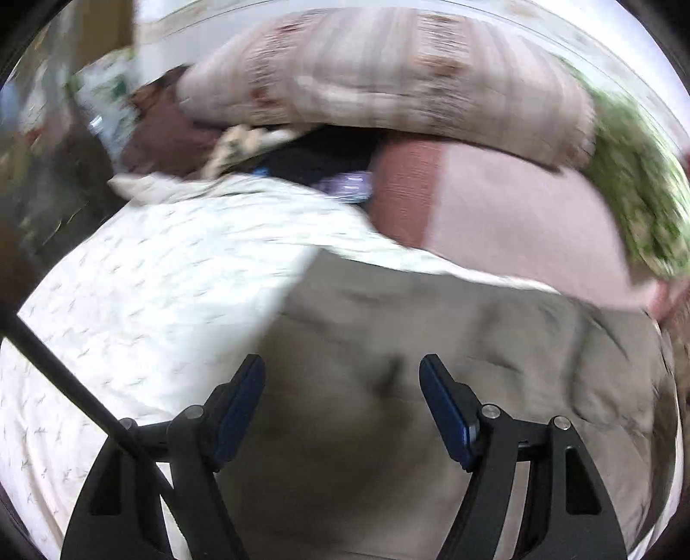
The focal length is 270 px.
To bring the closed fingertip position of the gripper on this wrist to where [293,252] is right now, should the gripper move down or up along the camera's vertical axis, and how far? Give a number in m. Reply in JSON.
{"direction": "up", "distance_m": 0.080}

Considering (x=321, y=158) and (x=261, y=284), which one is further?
(x=321, y=158)

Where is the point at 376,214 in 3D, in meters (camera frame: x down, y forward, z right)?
(-0.123, 0.432, 0.055)

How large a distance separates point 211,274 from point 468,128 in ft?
1.397

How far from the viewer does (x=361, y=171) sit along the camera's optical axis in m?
0.450

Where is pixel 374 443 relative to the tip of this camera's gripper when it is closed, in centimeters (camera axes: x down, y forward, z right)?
(7.5, 3.3, 2.2)

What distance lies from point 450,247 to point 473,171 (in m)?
0.129

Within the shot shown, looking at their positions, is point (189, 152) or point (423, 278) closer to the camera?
point (423, 278)

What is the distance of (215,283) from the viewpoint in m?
0.290

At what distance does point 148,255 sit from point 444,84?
1.619 feet

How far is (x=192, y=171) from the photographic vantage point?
1.283ft

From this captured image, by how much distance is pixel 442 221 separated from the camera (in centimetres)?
38.7

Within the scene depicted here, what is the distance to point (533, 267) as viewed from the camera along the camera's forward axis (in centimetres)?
36.8

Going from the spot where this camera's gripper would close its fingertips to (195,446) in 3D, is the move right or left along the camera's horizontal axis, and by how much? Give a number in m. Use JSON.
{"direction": "left", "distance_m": 0.042}

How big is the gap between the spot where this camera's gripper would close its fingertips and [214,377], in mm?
150

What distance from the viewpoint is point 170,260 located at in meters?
0.309

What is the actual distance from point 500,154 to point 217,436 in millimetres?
467

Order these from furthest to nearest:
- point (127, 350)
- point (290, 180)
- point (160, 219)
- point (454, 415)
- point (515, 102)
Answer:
point (290, 180) → point (160, 219) → point (515, 102) → point (127, 350) → point (454, 415)

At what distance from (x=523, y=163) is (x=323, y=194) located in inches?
13.56

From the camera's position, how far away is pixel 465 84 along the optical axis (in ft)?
0.858

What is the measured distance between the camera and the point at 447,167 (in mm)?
351

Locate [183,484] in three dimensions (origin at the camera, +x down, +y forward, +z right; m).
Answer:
(0.048, 0.042, -0.039)

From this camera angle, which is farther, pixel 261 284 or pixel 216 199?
pixel 216 199

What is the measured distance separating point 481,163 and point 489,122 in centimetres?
6.9

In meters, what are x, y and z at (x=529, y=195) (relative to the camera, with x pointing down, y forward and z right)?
(-0.148, 0.329, 0.295)

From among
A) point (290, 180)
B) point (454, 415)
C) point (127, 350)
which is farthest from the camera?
point (290, 180)

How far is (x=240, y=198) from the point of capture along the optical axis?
393 mm
